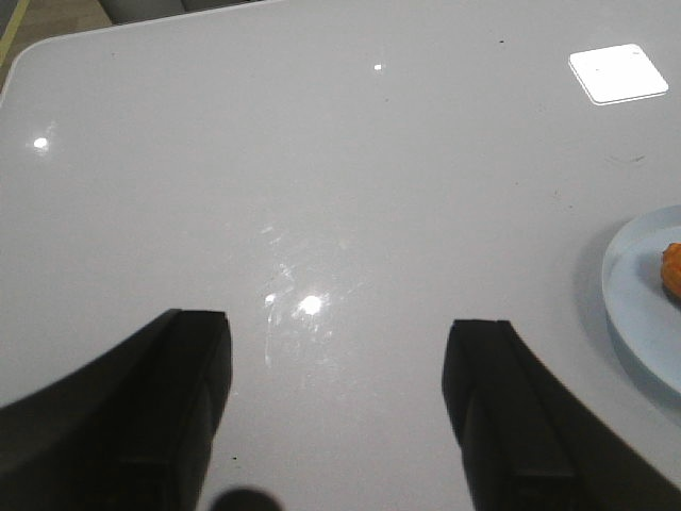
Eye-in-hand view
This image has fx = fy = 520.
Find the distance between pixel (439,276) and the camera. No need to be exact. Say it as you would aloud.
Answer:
forty-five centimetres
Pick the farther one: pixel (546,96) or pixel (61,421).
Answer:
pixel (546,96)
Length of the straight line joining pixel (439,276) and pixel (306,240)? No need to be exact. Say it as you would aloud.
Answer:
thirteen centimetres
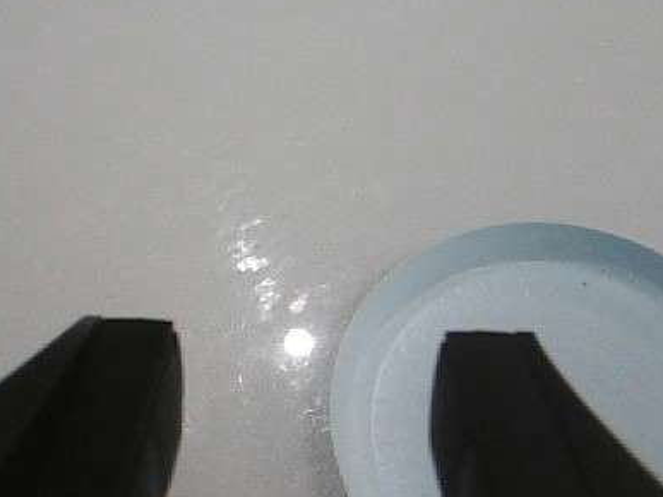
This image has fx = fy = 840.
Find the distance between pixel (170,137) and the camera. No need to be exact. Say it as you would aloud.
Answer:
forty-nine centimetres
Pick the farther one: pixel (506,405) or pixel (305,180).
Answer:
pixel (305,180)
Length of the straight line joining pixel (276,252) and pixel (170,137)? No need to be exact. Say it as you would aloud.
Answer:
eleven centimetres
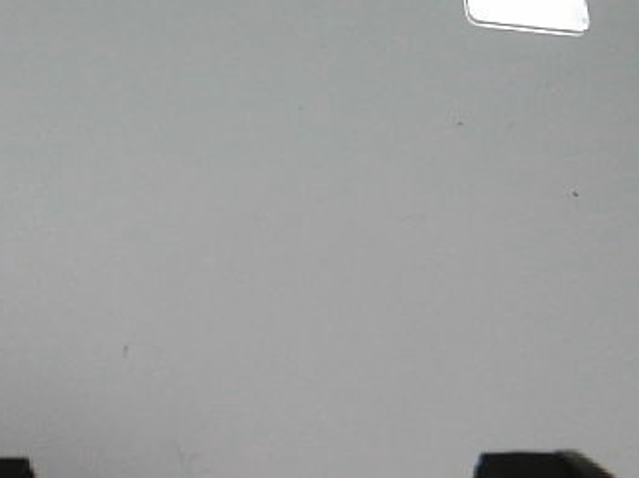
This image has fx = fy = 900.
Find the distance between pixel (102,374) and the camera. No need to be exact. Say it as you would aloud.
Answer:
forty-three centimetres
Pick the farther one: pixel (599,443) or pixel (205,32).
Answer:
pixel (205,32)
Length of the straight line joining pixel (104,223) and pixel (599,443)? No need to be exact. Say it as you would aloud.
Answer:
twenty-eight centimetres
